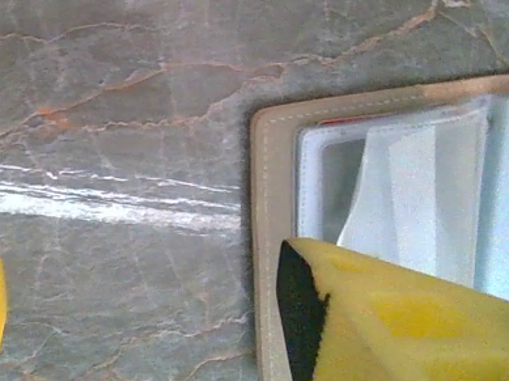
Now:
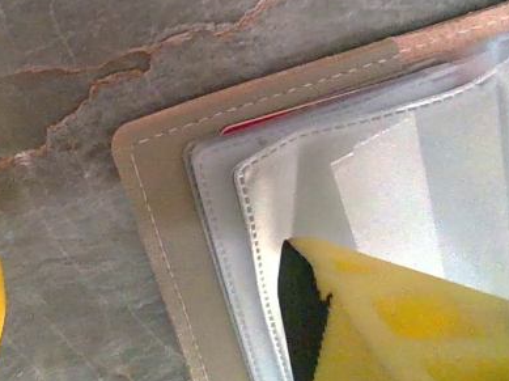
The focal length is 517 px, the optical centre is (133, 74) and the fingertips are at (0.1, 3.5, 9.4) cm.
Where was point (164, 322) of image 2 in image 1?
[244, 262]
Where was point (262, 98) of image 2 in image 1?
[343, 108]
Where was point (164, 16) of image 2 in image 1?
[296, 46]
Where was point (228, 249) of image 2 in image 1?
[304, 207]
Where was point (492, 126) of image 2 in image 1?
[468, 151]
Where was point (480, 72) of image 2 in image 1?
[465, 115]
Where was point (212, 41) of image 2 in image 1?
[319, 67]
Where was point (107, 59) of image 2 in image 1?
[258, 66]
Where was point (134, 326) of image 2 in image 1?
[221, 261]
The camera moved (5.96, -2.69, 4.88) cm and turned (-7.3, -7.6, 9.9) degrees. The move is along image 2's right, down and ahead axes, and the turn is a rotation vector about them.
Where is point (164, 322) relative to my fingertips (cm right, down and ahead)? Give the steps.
Match in image 1: (244, 262)
Lens distortion: small
Corrected for the turn = (244, 262) rotated by (7.3, 7.6, -9.9) degrees = (338, 169)
Parallax in x = 338 - 164 = 174 px
Pixels from centre = 338 - 133 = 205 px
Depth = (focal length · move right - pixels from centre · move ahead) / parallax = (517 · 5.96 - 205 · 4.88) / 174 = (3081.32 - 1000.4) / 174 = 2080.92 / 174 = 12.0 cm
Right of the camera = (x - centre x) · depth / focal length = (164 - 133) · 12.0 / 517 = 0.7 cm
Down from the camera = (y - centre y) · depth / focal length = (322 - 74) · 12.0 / 517 = 5.8 cm
From the fingertips = (right, down, depth) - fingertips = (0.7, 5.8, 12.0) - (0.1, 3.5, 9.4) = (0.6, 2.3, 2.6) cm
If I closed now, would that point be between the fingertips? no
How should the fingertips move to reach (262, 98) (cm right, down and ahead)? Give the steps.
Match in image 1: (343, 108)
Lens distortion: small
Corrected for the turn = (343, 108) rotated by (7.3, 7.6, -9.9) degrees = (426, -3)
Parallax in x = 426 - 262 = 164 px
Pixels from centre = 426 - 133 = 293 px
Depth = (focal length · move right - pixels from centre · move ahead) / parallax = (517 · 5.96 - 293 · 4.88) / 164 = (3081.32 - 1429.84) / 164 = 1651.48 / 164 = 10.1 cm
Right of the camera = (x - centre x) · depth / focal length = (262 - 133) · 10.1 / 517 = 2.5 cm
Down from the camera = (y - centre y) · depth / focal length = (98 - 74) · 10.1 / 517 = 0.5 cm
From the fingertips = (right, down, depth) - fingertips = (2.5, 0.5, 10.1) - (0.1, 3.5, 9.4) = (2.4, -3.0, 0.7) cm
If I closed now, would that point be between the fingertips? no
